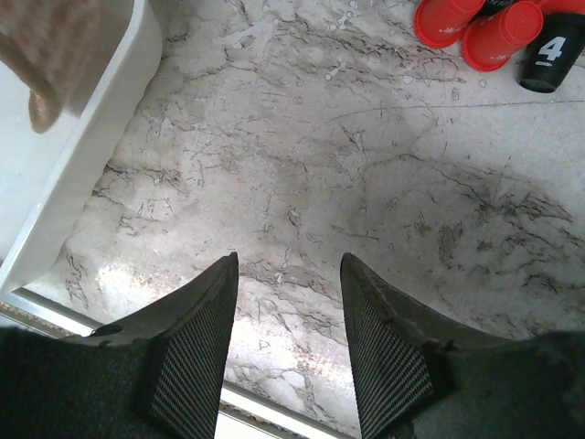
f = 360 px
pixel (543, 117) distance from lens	25.9 cm
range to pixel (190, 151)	25.7 cm
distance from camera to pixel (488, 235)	26.1 cm
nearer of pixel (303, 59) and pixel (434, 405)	Pixel (434, 405)
